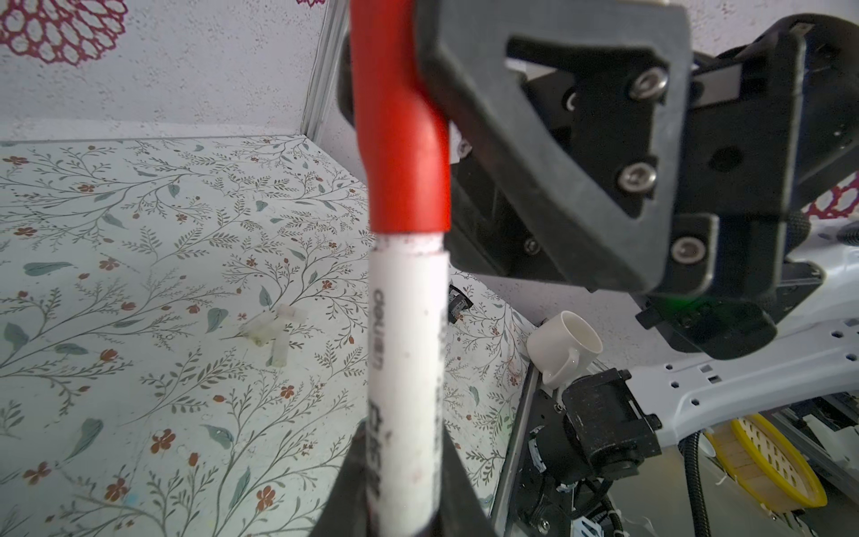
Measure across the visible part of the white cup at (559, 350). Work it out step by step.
Real size ~ 11.6 cm
Endpoints: (535, 366), (593, 329)
Apparent size = sqrt((593 - 535)**2 + (366 - 329)**2) = 69 px
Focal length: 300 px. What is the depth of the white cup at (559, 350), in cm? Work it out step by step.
Distance = focal length * real size / apparent size = 300 * 11.6 / 69 = 50.4 cm
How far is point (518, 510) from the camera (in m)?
0.335
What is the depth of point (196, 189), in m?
0.469
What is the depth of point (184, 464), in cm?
24.7
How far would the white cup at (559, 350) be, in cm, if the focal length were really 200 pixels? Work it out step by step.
Distance = focal length * real size / apparent size = 200 * 11.6 / 69 = 33.6 cm
